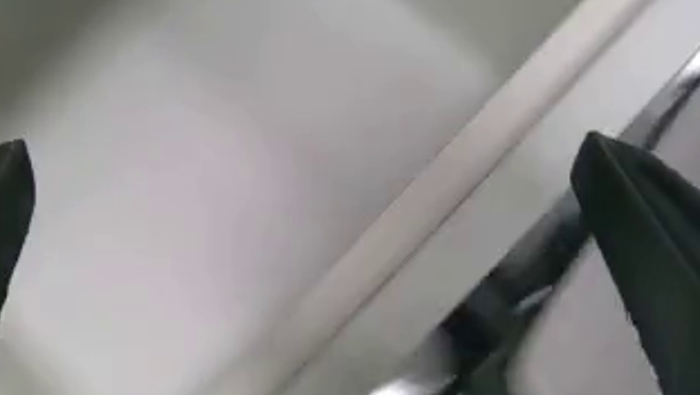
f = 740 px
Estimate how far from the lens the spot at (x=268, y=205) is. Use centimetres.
37.1 centimetres
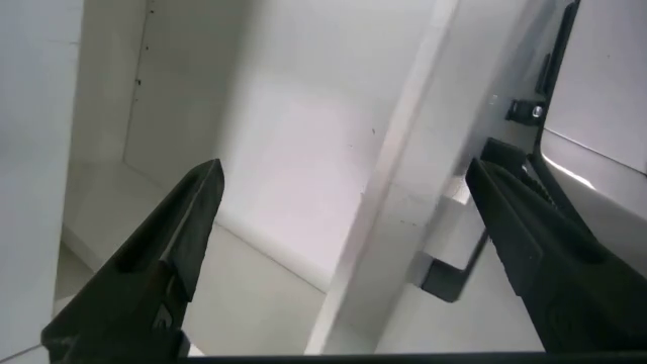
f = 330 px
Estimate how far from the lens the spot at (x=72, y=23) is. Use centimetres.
16.0 centimetres
